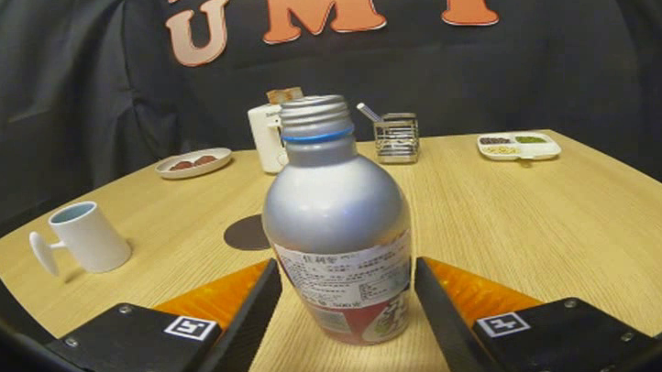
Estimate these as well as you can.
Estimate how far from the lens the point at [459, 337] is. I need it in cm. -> About 8.5 centimeters
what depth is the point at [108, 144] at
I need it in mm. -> About 818 millimeters
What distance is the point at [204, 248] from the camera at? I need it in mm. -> About 353 millimeters
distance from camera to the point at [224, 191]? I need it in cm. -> About 53.2 centimeters
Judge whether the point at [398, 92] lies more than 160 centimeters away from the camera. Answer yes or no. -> No
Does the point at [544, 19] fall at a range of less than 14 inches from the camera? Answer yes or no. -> No
